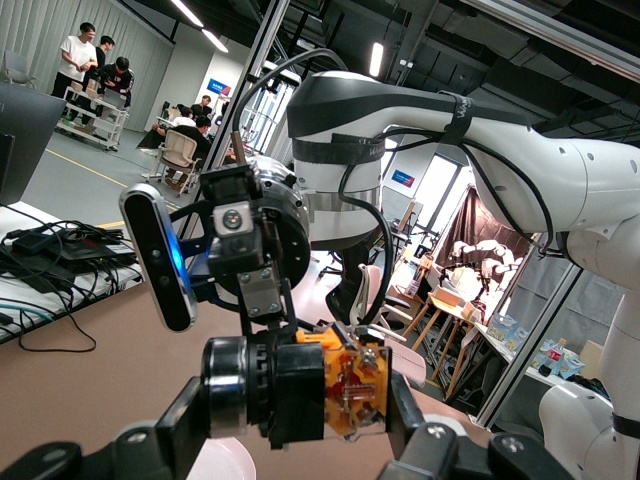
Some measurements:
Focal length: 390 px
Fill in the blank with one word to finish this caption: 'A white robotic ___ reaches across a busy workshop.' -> Arm
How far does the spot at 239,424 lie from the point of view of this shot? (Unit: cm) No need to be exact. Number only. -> 13
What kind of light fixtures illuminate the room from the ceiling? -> Long, bright tube-like lights
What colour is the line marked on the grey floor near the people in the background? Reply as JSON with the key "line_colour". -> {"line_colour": "yellow"}
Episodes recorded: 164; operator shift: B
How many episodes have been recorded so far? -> So far, 164 episodes have been recorded.
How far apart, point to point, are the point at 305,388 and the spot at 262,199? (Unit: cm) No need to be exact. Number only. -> 12
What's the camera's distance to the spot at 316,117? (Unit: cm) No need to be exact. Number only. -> 35
